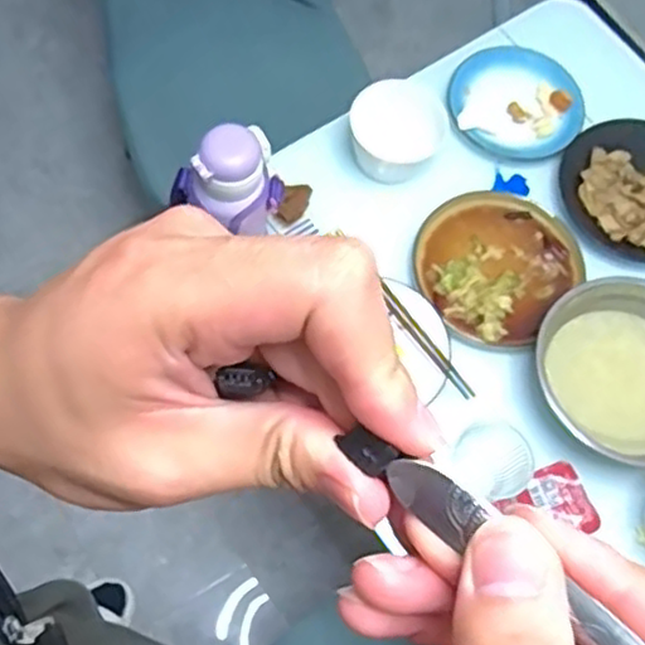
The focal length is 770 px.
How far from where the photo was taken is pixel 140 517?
1.497 meters

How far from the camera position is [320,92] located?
5.497 feet

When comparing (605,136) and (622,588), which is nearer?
(622,588)

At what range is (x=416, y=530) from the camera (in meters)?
0.186

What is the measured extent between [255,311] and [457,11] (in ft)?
7.438

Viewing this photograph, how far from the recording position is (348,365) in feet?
0.561

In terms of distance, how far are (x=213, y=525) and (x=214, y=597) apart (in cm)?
14.3

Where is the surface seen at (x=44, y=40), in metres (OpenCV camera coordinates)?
(-0.758, -0.760, 2.143)

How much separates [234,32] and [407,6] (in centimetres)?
79.9

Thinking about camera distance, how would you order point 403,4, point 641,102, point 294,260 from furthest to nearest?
point 403,4
point 641,102
point 294,260

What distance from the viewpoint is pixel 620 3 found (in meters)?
2.182

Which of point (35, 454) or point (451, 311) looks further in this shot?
point (451, 311)

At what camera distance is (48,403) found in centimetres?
18.8

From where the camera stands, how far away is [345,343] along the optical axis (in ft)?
0.554

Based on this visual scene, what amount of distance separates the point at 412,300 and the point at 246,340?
735 mm

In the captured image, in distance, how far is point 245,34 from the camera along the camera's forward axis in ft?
5.191

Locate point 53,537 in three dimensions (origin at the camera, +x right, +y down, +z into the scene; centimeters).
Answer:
(-52.6, 42.0, 144.6)

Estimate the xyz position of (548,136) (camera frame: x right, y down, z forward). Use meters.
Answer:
(0.288, -0.235, 1.055)

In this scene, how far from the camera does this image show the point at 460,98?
1.056 m

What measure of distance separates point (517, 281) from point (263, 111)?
902 mm

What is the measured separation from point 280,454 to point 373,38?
2095 mm

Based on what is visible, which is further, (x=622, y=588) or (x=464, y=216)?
(x=464, y=216)

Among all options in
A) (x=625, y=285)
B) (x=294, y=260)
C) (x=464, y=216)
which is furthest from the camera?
(x=464, y=216)
